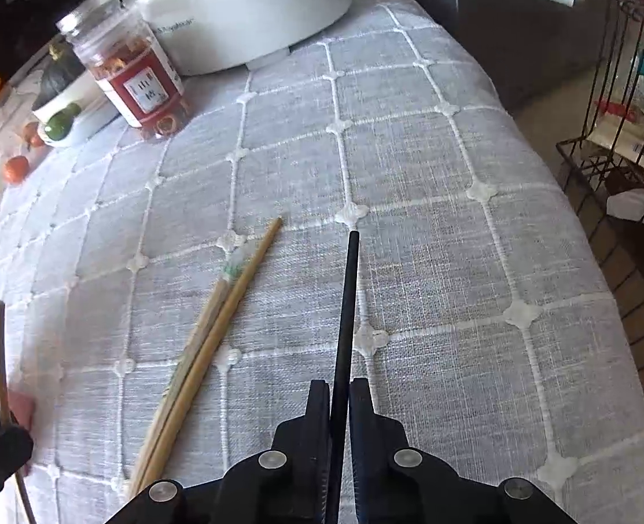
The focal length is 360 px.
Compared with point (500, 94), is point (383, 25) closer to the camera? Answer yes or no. Yes.
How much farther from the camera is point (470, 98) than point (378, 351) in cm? 5.9cm.
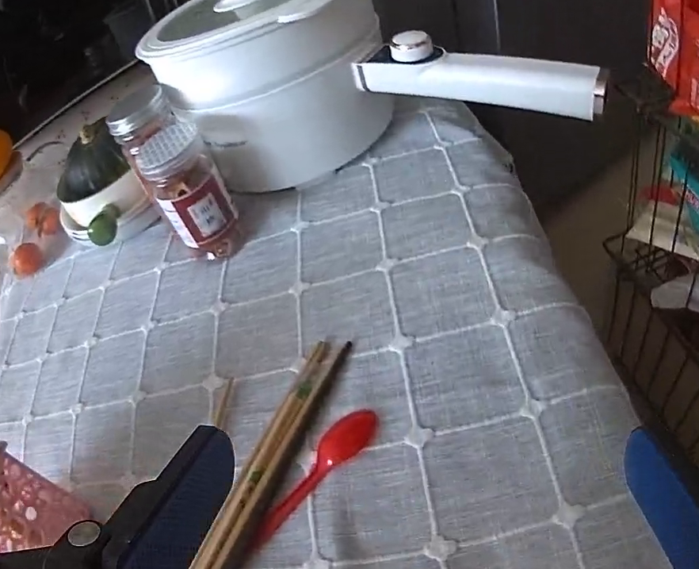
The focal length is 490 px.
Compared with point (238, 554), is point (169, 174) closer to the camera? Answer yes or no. No.
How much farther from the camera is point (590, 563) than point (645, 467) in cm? 11.0cm.
